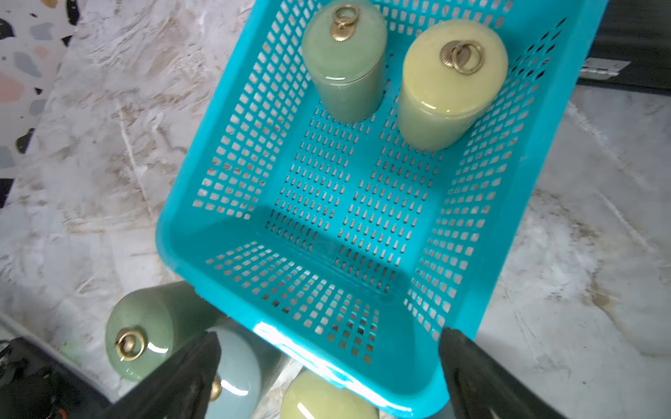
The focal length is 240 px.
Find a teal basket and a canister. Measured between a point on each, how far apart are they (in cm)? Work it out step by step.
Teal basket: at (341, 236), depth ≈ 28.0 cm
Canister: at (346, 31), depth ≈ 20.4 cm
Offset in the image plane ≈ 17.5 cm
Depth offset = 28.0 - 20.4 = 7.6 cm
Straight-line distance = sqrt(offset in the image plane^2 + depth offset^2) = sqrt(17.5^2 + 7.6^2) = 19.1 cm
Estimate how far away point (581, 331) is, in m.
0.227
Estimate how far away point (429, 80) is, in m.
0.188
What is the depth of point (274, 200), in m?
0.301
